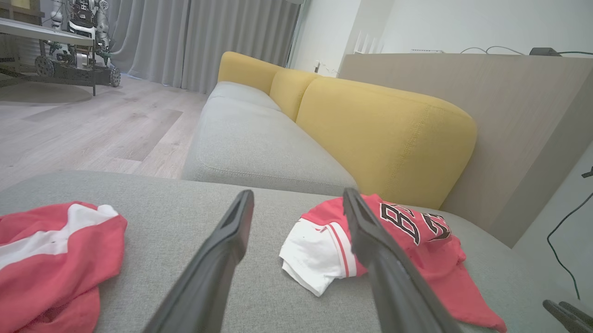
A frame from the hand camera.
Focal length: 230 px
Prompt: How far does the camera sit from the spot at (196, 12), in meters? Return JSON.
Response: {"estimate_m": 2.98}

Prompt: Of the two, the spot at (206, 78) and the spot at (356, 49), which is closest to the camera? Return JSON.
Response: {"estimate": "spot at (356, 49)"}

Prompt: Give me the depth of the spot at (204, 74). Give it in meters. Return JSON.
Response: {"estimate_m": 3.33}

Prompt: What's the range from the camera to the spot at (237, 31), in meters? Return JSON.
Response: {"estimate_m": 3.20}

